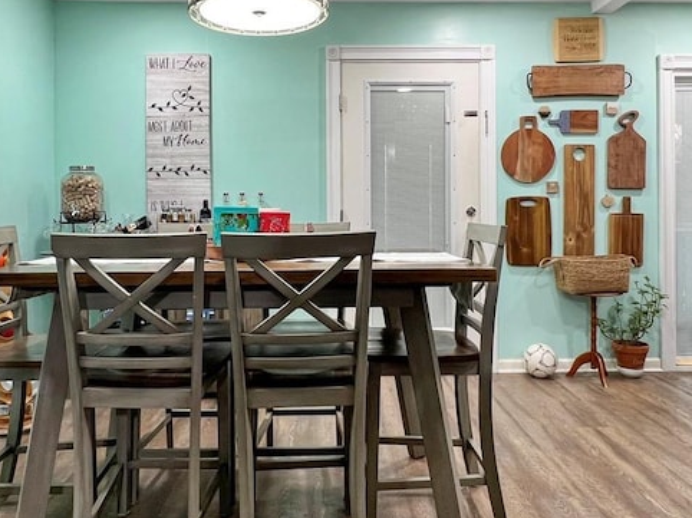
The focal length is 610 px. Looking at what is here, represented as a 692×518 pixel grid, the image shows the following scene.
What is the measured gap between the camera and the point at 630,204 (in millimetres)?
4170

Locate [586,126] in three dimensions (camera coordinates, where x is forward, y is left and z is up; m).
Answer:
(4.11, -1.61, 0.89)

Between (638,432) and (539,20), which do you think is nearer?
(638,432)

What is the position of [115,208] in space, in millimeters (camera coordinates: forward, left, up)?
(4051, 1537, 337)

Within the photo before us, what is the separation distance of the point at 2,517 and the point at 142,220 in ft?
6.82

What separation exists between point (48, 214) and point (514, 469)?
3.16 metres

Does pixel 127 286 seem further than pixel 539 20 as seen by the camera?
No

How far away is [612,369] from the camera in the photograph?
418 cm

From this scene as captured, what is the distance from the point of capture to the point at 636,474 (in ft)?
8.24

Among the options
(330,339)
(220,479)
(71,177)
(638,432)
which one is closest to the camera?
(330,339)

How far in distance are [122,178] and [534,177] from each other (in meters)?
2.76

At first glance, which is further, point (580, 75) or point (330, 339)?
point (580, 75)

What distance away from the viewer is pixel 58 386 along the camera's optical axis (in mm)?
1789

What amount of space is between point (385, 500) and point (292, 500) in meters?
0.34

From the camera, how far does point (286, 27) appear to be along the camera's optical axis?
2409 mm

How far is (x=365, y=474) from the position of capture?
6.04 feet

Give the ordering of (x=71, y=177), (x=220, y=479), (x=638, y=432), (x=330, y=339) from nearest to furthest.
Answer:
(x=330, y=339), (x=220, y=479), (x=638, y=432), (x=71, y=177)

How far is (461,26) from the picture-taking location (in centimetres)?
410

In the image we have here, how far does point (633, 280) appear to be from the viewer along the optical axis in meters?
4.21

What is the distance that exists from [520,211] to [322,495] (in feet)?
8.30

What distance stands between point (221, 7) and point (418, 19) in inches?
86.9

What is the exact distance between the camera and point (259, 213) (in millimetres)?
2108

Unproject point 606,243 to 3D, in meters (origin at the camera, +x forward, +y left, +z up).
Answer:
(4.18, -1.77, 0.11)
